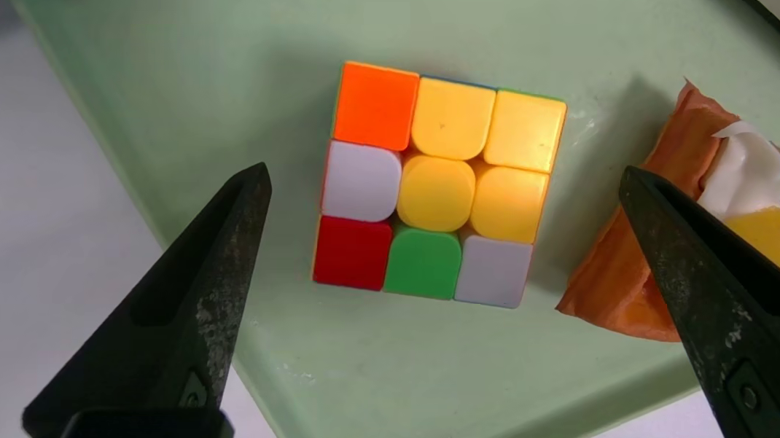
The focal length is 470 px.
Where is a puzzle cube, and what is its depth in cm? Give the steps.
Pixel: (439, 185)
Edges: (326, 170), (542, 208)
Size in the image = sqrt((542 - 326)^2 + (208 - 170)^2) = 219 px
Physical size ≈ 5.5 cm
Depth = focal length * physical size / size in the image = 470 * 5.5 / 219 = 11.8 cm
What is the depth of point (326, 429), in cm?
19.2
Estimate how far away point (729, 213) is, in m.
0.14
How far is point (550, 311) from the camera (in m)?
0.19
